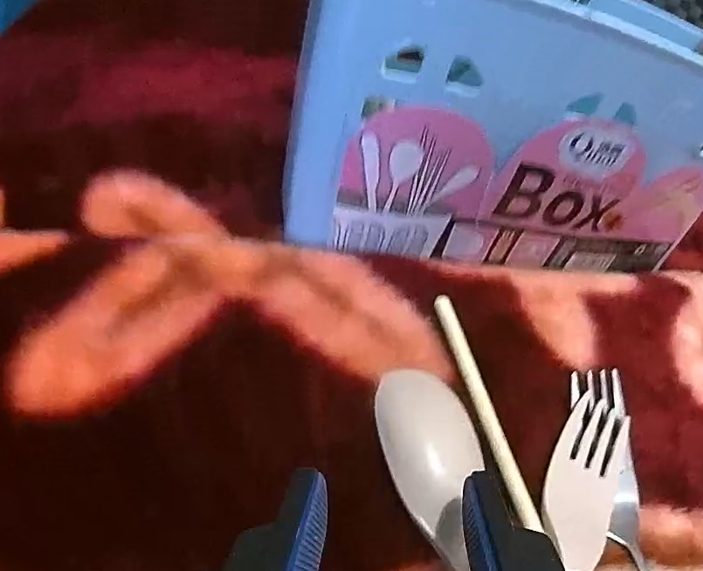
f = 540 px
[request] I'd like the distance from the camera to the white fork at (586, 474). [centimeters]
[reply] 14.3 cm from the camera.
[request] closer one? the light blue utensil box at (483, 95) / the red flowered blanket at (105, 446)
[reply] The red flowered blanket.
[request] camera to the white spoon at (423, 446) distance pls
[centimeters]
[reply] I'd estimate 13.9 cm.
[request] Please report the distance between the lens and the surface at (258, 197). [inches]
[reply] Looks like 9.1 in.
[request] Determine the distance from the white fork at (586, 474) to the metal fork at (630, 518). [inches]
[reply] 0.9 in
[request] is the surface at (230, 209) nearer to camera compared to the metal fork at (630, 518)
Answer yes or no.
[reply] no
